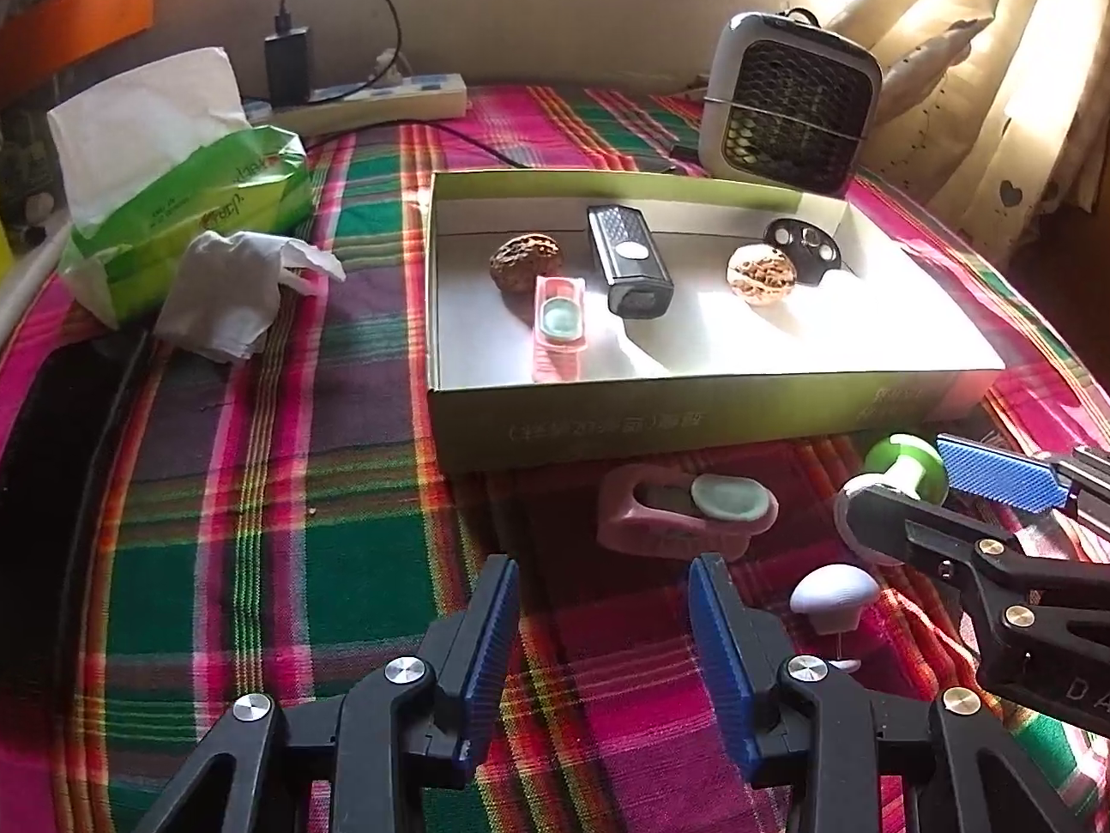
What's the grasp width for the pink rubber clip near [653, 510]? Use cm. 2.5 cm.
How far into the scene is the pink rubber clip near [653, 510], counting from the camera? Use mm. 135 mm.
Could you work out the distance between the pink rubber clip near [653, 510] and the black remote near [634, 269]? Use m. 0.106 m.
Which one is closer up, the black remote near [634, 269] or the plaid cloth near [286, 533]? The plaid cloth.
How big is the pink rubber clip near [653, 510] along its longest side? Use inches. 1.9 in.
